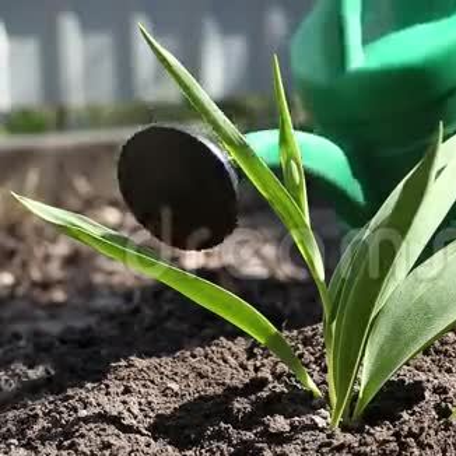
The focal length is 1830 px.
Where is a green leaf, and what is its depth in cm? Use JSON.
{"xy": [414, 228], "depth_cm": 82.0}
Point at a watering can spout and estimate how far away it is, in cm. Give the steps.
Position in the image: (213, 185)
Edge pixels: (120, 188), (353, 176)
Size in pixels = √((353 - 120)² + (188 - 176)²) = 233 px
Physical size ≈ 11.0 cm
Depth = focal length · physical size / size in pixels = 1830 · 11.0 / 233 = 86.4 cm
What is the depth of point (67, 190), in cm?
151.2
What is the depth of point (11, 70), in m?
1.603
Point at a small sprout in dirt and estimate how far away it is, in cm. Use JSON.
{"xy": [382, 252], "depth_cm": 82.6}
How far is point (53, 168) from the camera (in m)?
1.520
